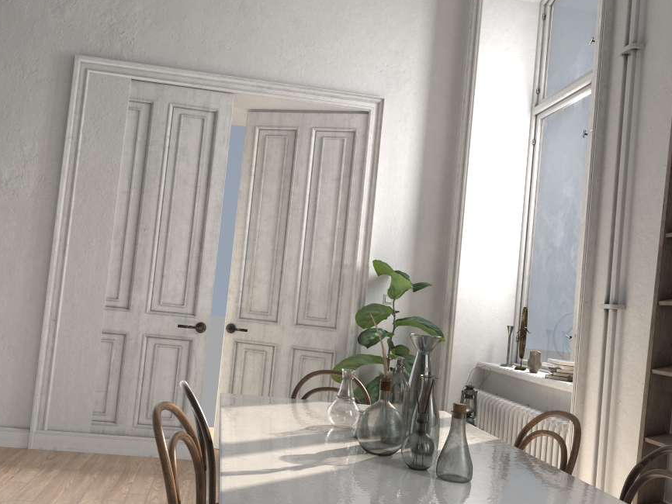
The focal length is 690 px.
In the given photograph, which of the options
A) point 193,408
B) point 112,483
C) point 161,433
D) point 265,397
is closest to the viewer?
point 161,433

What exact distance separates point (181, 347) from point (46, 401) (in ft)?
3.44

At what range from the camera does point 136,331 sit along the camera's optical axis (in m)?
5.11

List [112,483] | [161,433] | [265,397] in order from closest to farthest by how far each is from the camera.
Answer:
[161,433] → [265,397] → [112,483]

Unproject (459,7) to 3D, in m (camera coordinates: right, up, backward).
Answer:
(1.01, 1.99, -5.69)

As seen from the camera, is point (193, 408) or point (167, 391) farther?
point (167, 391)

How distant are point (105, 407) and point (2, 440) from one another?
739 mm

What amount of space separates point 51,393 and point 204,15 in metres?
3.09

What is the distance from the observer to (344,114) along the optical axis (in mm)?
5567

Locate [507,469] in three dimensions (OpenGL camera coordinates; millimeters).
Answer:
(534, -680, -2153)

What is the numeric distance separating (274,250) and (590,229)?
9.41ft

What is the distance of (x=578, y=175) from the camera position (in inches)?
181

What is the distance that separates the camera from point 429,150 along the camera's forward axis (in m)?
5.57

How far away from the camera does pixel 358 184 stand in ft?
18.0

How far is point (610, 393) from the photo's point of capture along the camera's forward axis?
2991mm

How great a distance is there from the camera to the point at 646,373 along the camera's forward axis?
2628 millimetres

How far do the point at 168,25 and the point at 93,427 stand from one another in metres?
3.10

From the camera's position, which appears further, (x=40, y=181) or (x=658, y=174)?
(x=40, y=181)

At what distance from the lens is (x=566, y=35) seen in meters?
5.01

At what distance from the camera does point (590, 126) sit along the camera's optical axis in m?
4.42

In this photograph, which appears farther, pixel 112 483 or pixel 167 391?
pixel 167 391

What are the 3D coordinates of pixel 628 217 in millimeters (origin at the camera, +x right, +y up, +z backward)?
(1282, 150, -3067)

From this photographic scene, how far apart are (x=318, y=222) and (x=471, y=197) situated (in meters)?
1.21
